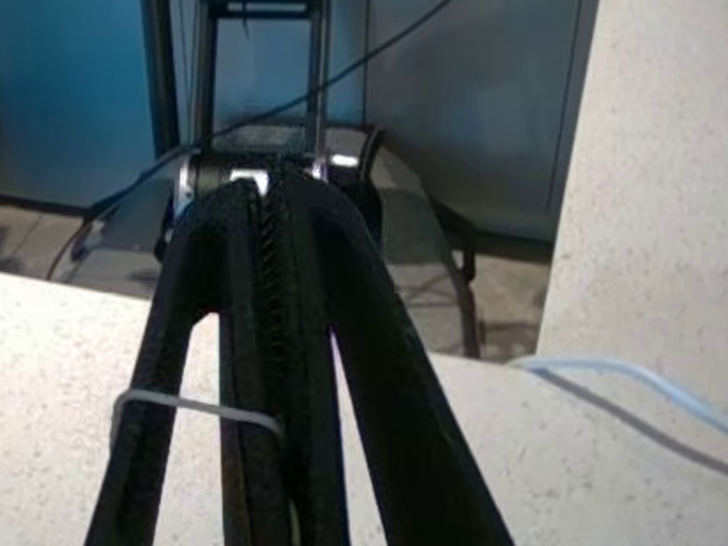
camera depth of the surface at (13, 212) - 1.93 m
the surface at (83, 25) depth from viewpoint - 1.70 m
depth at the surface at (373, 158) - 1.70 m
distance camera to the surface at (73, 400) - 0.56 m
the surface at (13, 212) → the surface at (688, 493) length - 1.60 m
